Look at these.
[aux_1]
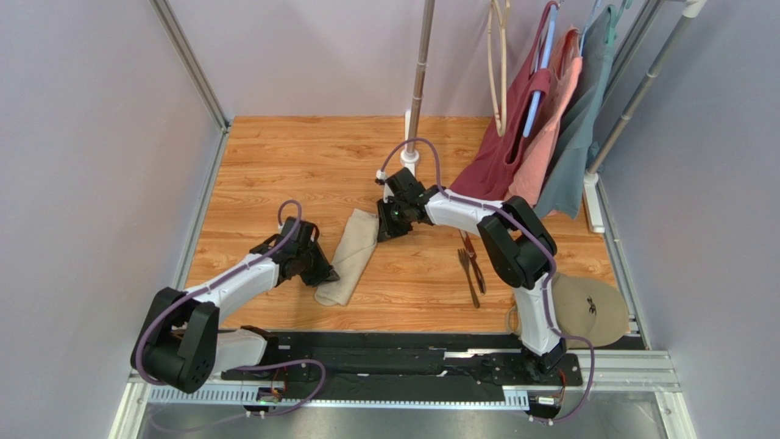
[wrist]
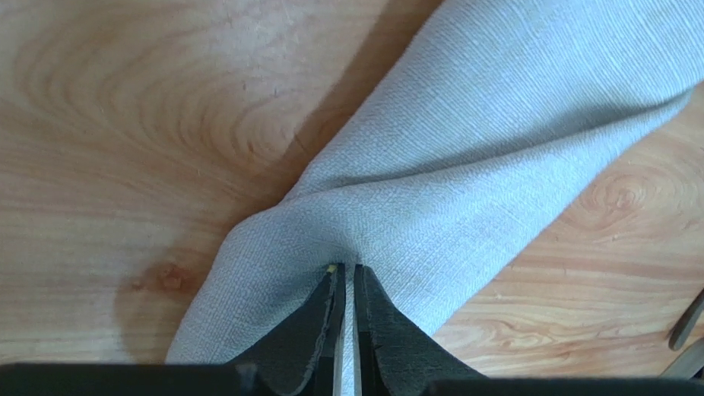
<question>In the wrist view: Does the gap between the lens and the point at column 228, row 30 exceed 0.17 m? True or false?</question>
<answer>False.</answer>
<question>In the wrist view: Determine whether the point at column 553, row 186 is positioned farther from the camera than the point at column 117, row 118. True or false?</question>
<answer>True.</answer>
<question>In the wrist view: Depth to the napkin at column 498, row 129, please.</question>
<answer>0.137 m.</answer>
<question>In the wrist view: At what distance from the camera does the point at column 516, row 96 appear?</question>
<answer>0.133 m.</answer>
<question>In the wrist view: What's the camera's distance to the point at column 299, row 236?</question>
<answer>0.130 m.</answer>
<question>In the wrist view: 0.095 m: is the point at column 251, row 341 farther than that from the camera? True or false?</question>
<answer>True.</answer>
